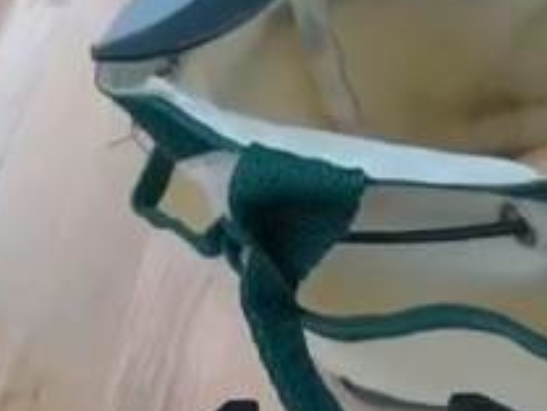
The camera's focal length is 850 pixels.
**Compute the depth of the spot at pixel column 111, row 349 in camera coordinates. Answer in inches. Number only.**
12.9

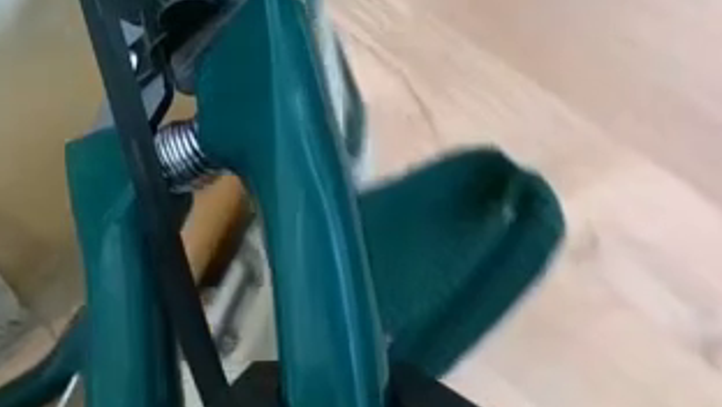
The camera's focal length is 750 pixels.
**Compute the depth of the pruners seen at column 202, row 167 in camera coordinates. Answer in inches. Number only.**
4.1

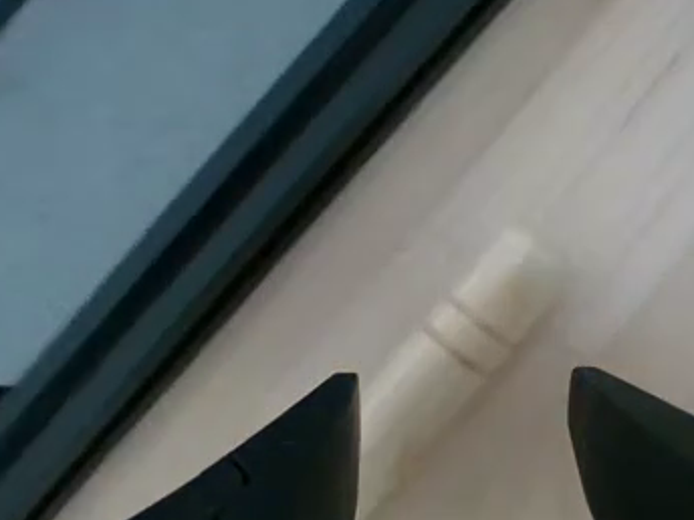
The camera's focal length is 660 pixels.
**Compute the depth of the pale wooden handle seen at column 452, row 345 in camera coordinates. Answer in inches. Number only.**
5.2

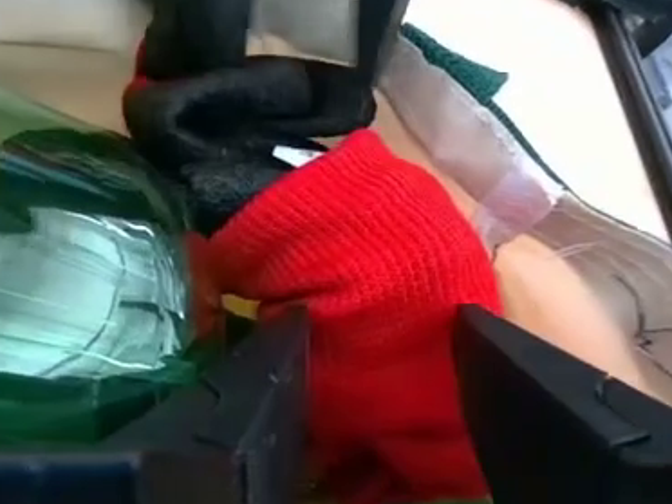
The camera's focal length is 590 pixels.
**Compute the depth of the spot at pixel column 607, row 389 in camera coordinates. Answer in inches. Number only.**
2.9

